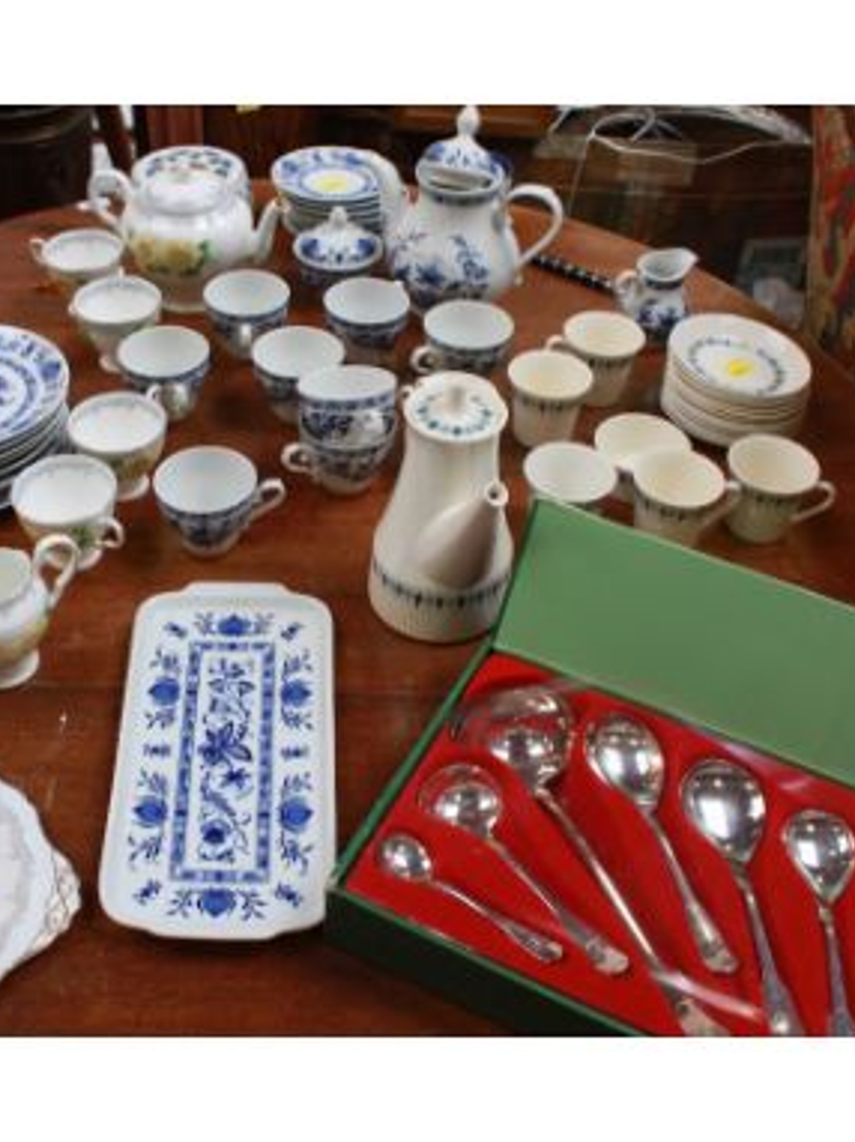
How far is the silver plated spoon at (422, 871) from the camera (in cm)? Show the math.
Edge pixels: (381, 842), (564, 956)
Physical size across the line of sight ≈ 13.5 cm
Size in the image = √((564 − 381)² + (956 − 842)²) = 216 px
Focal length ≈ 1160 px
Depth = focal length × physical size ÷ size in the image = 1160 × 13.5 ÷ 216 = 72.5 cm
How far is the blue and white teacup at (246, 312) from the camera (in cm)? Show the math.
Edge pixels: (245, 268), (245, 358)
Physical size across the line of sight ≈ 9.5 cm
Size in the image = 358 − 268 = 90 px
Depth = focal length × physical size ÷ size in the image = 1160 × 9.5 ÷ 90 = 122.4 cm
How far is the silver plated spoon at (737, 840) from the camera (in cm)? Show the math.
Edge pixels: (699, 762), (803, 1034)
Physical size across the line of sight ≈ 19.6 cm
Size in the image = √((803 − 699)² + (1034 − 762)²) = 291 px
Depth = focal length × physical size ÷ size in the image = 1160 × 19.6 ÷ 291 = 78.1 cm
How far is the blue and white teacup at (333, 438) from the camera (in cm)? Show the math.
Edge pixels: (339, 364), (339, 494)
Physical size across the line of sight ≈ 11.7 cm
Size in the image = 494 − 364 = 130 px
Depth = focal length × physical size ÷ size in the image = 1160 × 11.7 ÷ 130 = 104.4 cm
